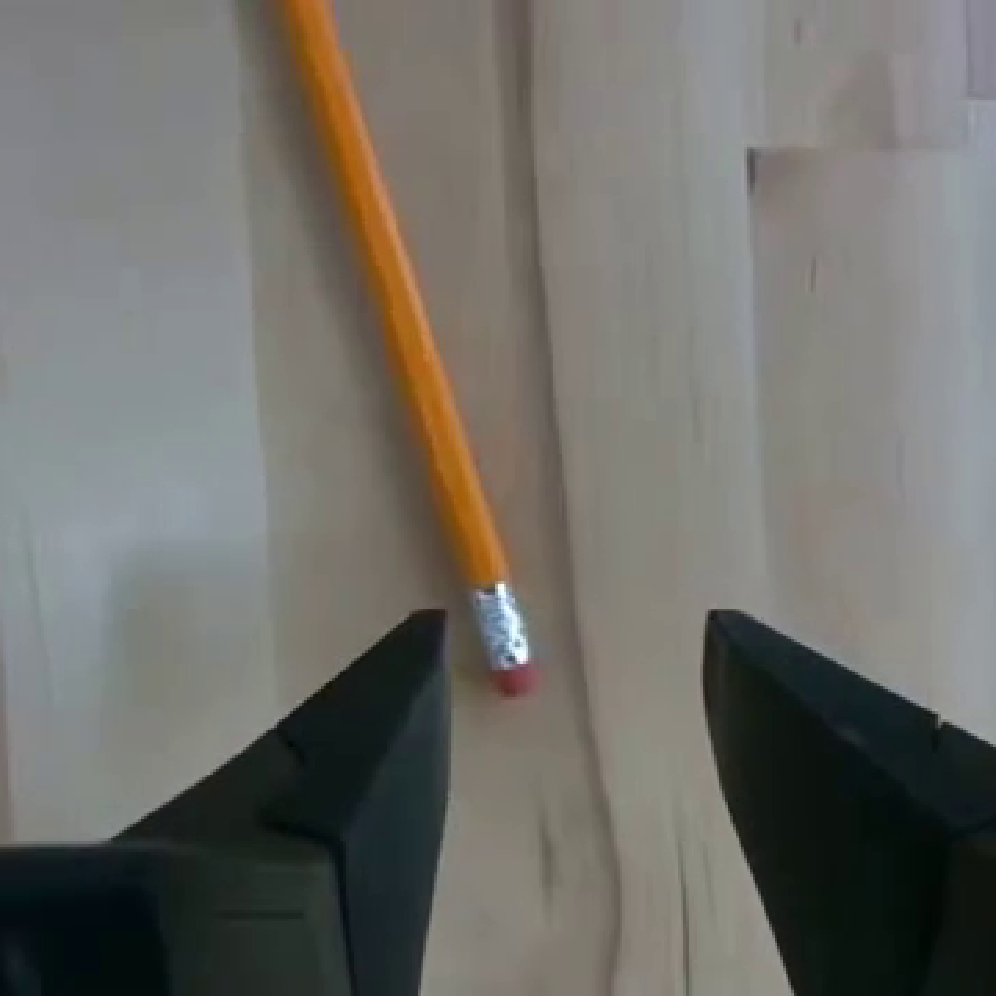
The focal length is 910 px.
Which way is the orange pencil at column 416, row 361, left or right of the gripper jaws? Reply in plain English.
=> Measured against the claw, the orange pencil at column 416, row 361 lies left.
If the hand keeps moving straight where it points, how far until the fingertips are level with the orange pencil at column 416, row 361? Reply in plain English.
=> The gripper's remaining advance to be level with the orange pencil at column 416, row 361 is 0.055 m.
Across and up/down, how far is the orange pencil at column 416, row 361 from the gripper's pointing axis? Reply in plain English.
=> Aligning the claw with the orange pencil at column 416, row 361 in the end effector's frame takes 0.027 m to the left and 0.023 m up.
